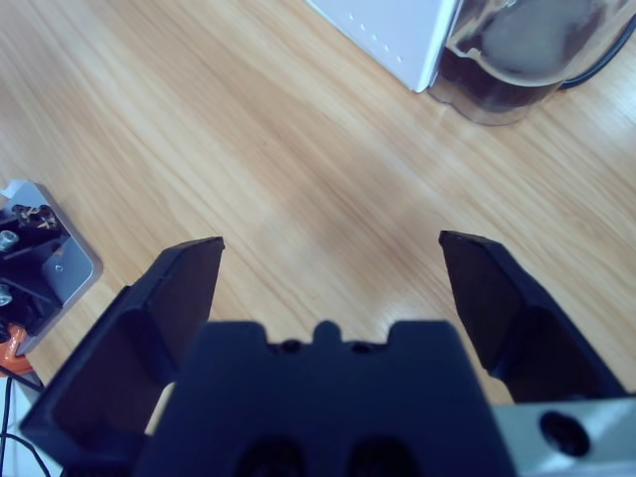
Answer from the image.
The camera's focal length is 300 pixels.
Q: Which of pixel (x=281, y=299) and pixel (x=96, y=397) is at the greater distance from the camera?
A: pixel (x=281, y=299)
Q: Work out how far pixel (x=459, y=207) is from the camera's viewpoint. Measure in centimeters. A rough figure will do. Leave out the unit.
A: 21
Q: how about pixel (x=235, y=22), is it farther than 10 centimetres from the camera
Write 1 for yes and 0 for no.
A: 1
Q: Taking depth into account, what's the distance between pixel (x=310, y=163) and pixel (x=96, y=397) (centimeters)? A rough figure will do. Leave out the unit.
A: 20
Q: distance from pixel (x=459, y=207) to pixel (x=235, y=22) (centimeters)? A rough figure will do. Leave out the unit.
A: 24
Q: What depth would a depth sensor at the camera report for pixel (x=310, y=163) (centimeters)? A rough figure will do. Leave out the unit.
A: 23
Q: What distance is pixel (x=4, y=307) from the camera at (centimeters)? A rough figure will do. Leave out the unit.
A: 21
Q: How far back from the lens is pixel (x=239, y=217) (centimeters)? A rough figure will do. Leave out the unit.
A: 23
